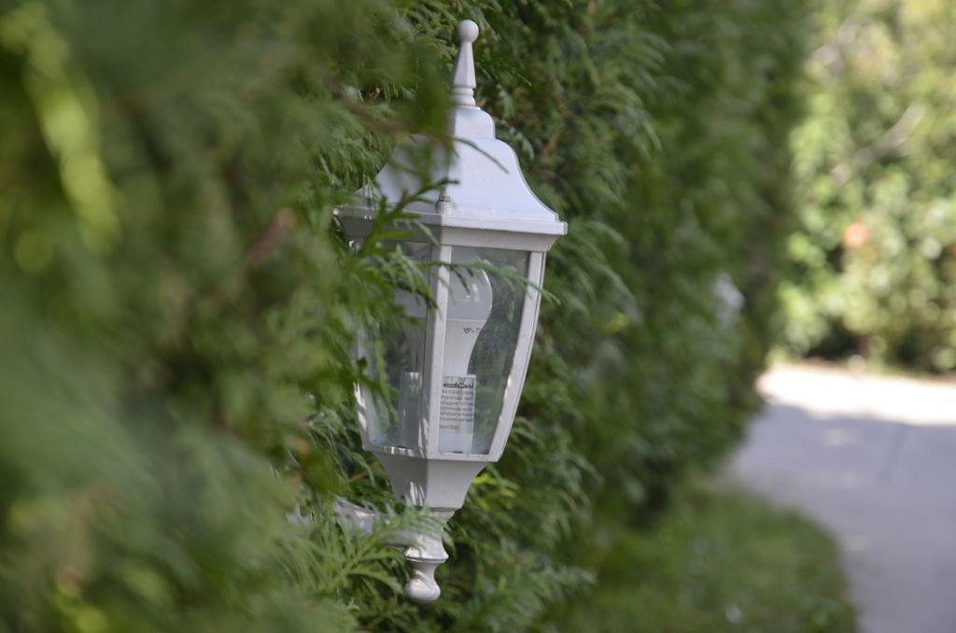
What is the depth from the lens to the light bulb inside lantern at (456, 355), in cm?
420.7
